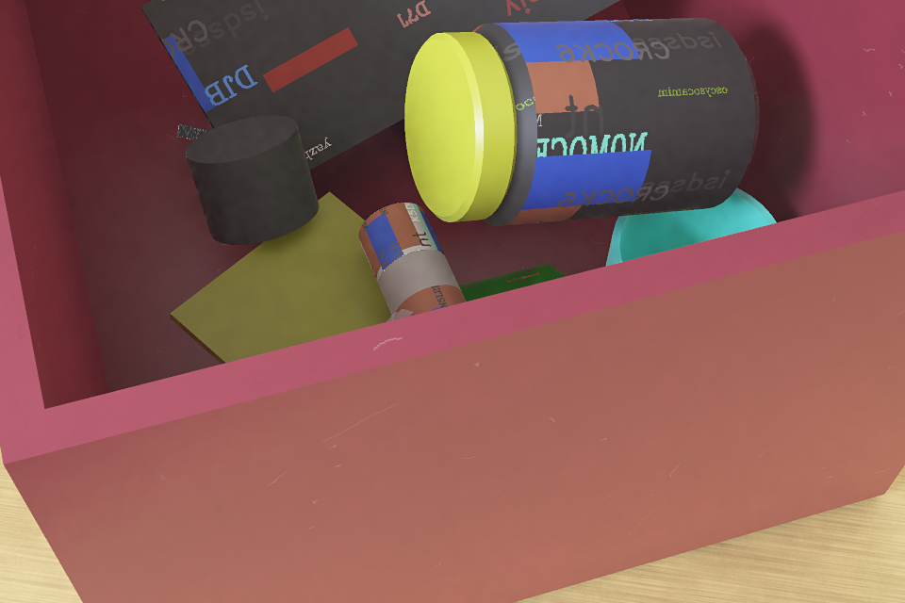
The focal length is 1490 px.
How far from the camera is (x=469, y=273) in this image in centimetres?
64.2

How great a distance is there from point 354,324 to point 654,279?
0.172 m

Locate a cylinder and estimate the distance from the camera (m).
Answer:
(253, 179), 0.533 m

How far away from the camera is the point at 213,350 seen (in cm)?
52.1

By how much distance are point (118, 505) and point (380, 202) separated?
288 millimetres

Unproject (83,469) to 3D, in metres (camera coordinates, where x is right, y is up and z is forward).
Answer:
(-0.092, -0.042, 0.372)

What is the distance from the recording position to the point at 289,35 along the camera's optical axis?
0.603 m

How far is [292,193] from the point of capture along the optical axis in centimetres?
54.3

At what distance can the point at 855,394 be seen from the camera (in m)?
0.492

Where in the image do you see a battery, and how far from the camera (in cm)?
[408, 260], 52.3 cm

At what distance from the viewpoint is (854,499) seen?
59.2 cm

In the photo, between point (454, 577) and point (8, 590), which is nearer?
point (454, 577)

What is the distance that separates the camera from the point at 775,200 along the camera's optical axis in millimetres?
602

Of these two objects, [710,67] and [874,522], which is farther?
[874,522]

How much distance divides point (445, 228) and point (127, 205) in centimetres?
14.0

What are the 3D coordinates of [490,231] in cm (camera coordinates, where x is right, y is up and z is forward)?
(1.7, 3.1, 65.4)

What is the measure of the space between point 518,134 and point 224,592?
17.5 cm

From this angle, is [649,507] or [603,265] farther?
[603,265]

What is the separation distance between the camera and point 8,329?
0.376 metres
